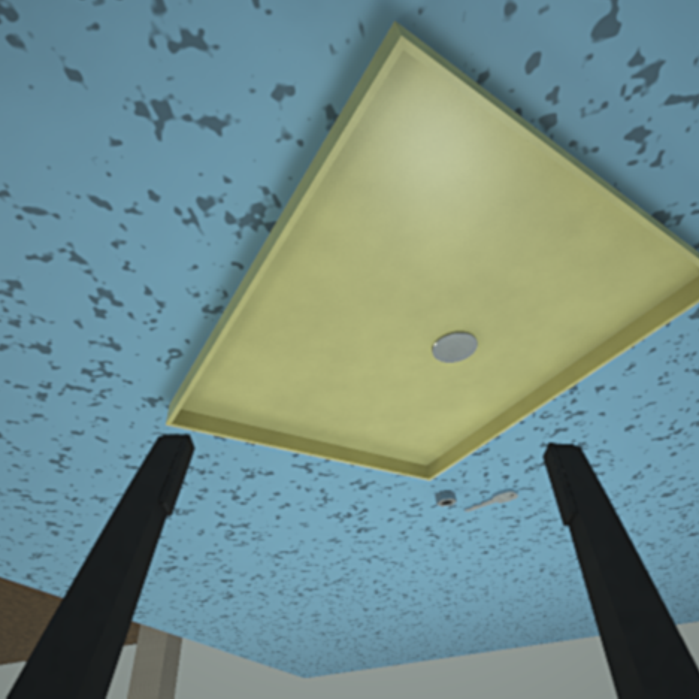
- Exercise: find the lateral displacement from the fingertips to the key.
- right by 11.6 cm
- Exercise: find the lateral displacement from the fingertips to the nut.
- right by 6.7 cm
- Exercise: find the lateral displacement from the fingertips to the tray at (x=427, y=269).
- right by 2.6 cm
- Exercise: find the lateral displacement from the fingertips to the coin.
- right by 4.6 cm
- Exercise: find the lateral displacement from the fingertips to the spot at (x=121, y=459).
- left by 17.3 cm
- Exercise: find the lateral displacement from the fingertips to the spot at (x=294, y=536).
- left by 7.5 cm
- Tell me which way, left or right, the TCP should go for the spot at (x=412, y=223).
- right
